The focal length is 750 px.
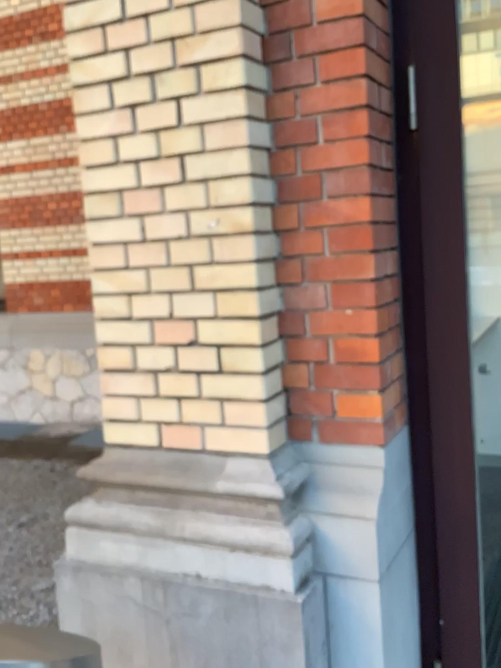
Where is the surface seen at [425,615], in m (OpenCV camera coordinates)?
(0.49, 0.79, 2.14)

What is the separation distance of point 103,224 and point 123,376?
422 millimetres

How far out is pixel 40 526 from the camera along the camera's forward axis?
176 inches

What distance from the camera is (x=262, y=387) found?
1900 mm

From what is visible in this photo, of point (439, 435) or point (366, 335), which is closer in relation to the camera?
point (366, 335)

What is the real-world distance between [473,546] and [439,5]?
57.6 inches

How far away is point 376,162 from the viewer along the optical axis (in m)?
1.88

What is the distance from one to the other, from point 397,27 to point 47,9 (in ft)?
3.08

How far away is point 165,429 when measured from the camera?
6.62 feet

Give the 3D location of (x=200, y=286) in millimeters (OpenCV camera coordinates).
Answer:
(-128, -120, 1901)

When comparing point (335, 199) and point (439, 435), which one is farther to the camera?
point (439, 435)

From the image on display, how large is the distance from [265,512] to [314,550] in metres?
0.15

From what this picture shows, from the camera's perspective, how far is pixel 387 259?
2.00m

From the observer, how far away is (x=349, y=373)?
6.21ft

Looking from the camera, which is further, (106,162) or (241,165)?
(106,162)

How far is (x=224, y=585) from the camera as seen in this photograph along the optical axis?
6.15 ft

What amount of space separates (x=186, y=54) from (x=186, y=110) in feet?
0.44

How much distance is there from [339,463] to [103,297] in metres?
0.77

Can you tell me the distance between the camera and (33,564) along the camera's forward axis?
401 centimetres

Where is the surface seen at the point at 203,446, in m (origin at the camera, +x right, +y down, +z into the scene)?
(-0.12, 0.29, 1.96)

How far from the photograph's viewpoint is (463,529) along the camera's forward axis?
2076 millimetres
